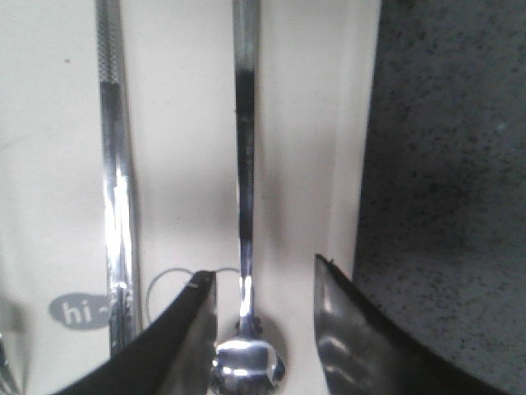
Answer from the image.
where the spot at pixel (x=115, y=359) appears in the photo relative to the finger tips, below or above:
below
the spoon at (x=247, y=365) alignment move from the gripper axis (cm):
left 1 / down 7
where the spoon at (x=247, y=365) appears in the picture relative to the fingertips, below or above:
below
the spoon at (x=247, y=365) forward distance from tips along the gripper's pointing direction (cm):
4
